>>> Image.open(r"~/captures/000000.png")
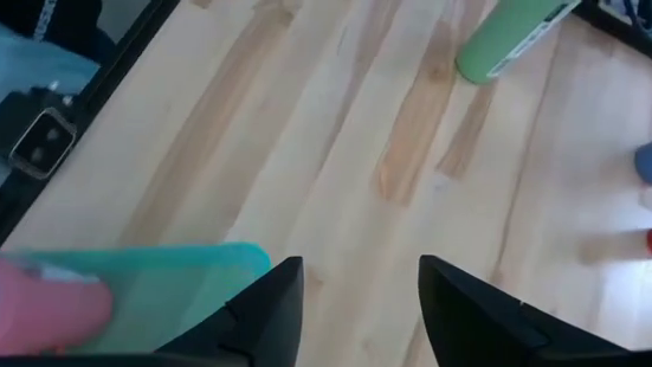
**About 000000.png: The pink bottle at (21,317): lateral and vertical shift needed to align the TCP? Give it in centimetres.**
14.1 to the left and 4.3 down

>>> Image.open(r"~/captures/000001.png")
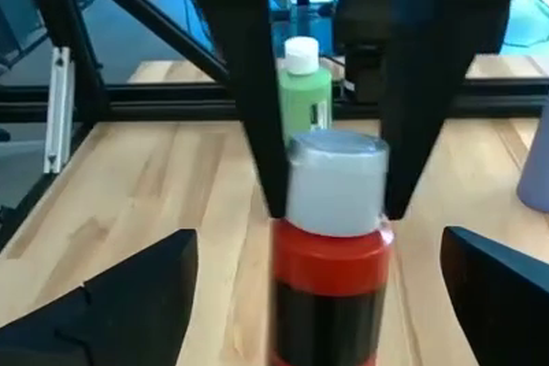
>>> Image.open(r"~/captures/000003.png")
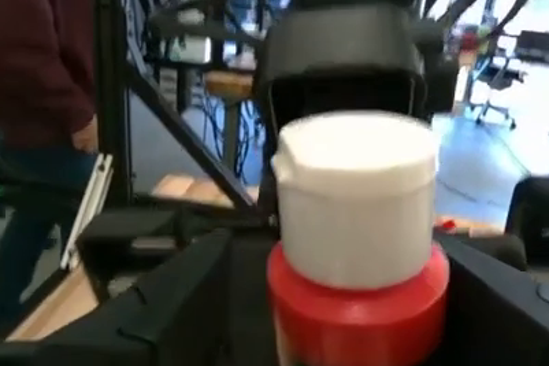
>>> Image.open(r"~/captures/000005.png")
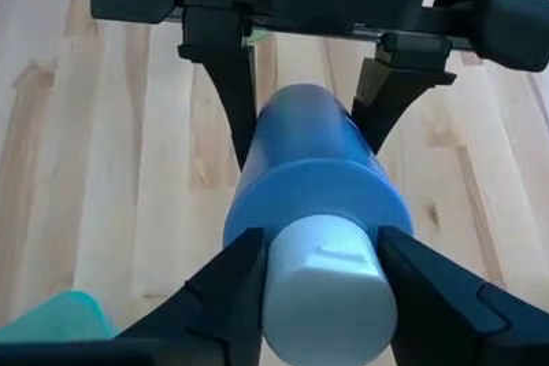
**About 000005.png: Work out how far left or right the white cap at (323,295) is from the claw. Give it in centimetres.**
0.3 to the left

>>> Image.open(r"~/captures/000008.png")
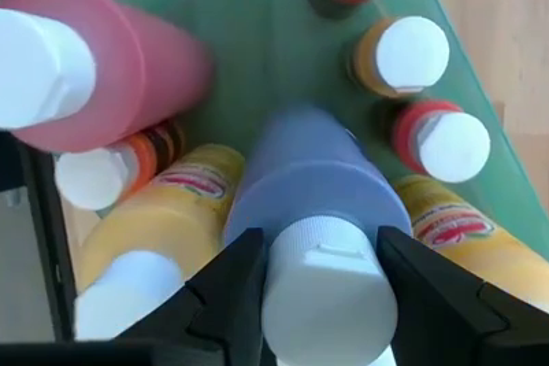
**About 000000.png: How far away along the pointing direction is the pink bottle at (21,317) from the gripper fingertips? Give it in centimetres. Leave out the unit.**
3.7

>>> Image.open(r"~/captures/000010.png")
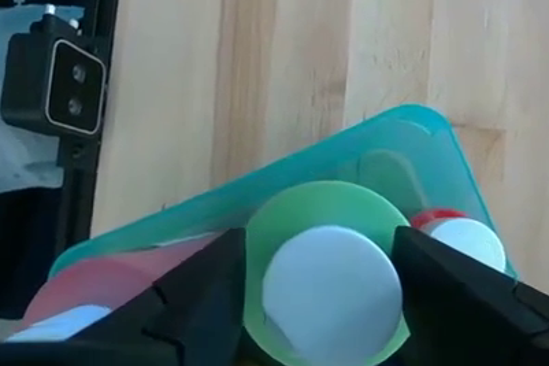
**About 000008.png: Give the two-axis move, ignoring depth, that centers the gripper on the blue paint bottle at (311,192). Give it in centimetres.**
0.5 to the left and 1.3 up

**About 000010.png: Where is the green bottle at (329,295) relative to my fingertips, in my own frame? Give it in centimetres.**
0.2 to the left, 0.2 down and 1.6 back

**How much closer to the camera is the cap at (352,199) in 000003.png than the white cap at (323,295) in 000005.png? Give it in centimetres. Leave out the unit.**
2.6

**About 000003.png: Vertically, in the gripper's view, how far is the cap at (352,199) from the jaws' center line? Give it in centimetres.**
3.0 up

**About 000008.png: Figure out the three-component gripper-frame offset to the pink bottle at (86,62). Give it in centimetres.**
6.4 to the left, 4.2 up and 2.5 forward

